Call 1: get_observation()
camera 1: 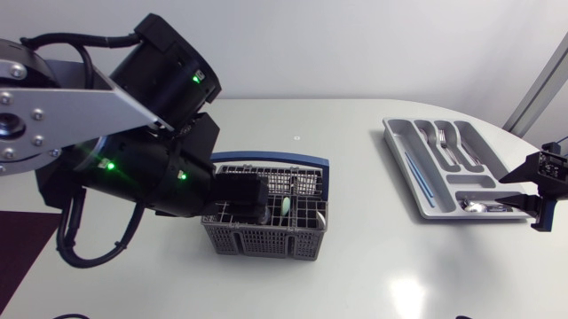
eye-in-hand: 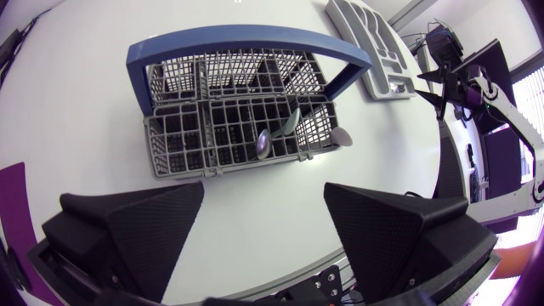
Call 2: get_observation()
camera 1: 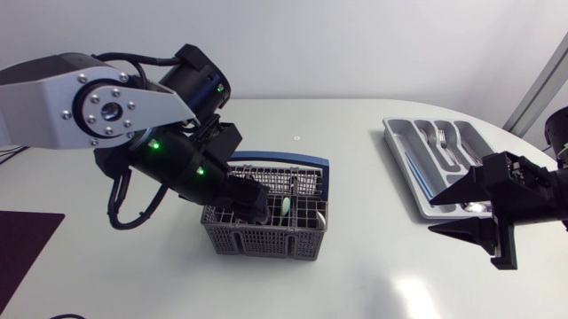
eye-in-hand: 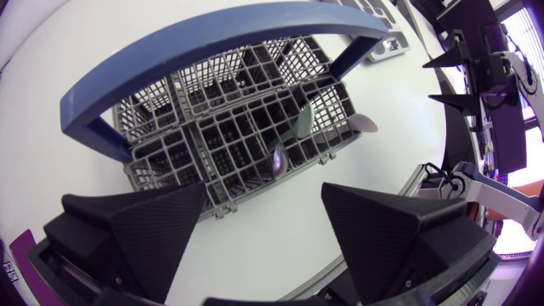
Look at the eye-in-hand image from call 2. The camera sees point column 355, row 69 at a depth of 37 centimetres.
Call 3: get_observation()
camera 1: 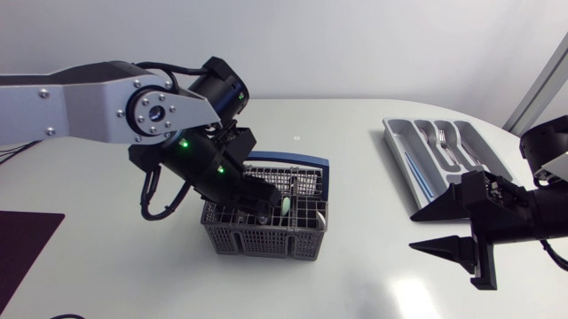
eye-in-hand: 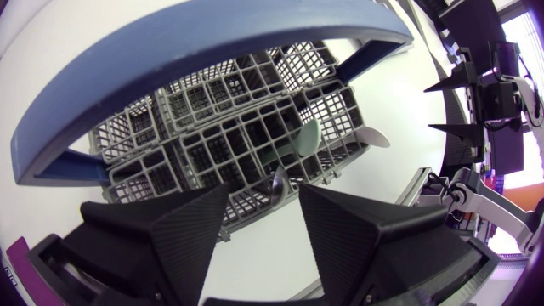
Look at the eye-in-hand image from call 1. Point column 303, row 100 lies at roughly 23 centimetres from the camera.
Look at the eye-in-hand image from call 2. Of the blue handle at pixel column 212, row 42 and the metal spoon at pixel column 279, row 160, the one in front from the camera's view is the blue handle.
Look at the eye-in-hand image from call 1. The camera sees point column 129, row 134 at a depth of 26 centimetres.
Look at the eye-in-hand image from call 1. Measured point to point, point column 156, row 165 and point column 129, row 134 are 16 centimetres apart.
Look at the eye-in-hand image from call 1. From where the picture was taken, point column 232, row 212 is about 28 centimetres away.
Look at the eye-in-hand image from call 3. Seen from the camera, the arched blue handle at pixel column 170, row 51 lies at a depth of 3 centimetres.
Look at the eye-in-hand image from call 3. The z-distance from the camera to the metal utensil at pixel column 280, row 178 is 12 centimetres.
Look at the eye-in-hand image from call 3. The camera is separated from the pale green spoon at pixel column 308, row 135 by 13 centimetres.
